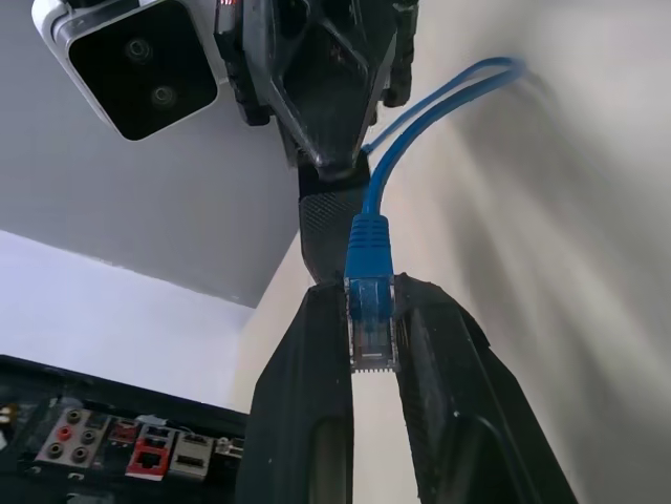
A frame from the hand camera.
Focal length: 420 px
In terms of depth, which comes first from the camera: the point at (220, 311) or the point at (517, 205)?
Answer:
the point at (517, 205)
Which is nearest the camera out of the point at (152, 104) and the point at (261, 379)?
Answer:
the point at (261, 379)
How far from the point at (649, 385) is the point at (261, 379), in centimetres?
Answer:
roughly 11.3 centimetres
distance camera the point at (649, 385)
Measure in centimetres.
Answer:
roughly 11.6 centimetres
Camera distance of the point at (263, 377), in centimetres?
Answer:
roughly 6.8 centimetres
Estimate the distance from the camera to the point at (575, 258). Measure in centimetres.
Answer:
roughly 15.3 centimetres
